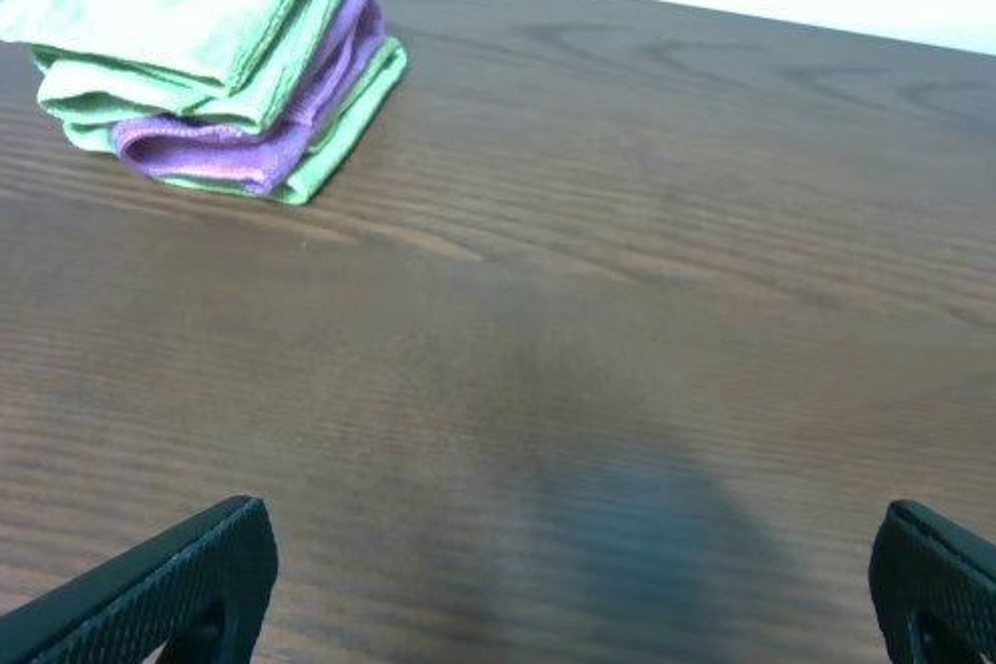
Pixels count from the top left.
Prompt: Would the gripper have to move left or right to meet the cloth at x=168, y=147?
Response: From what I can see, left.

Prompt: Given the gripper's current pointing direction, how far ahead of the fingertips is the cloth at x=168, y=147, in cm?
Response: I'd say 22.5 centimeters.

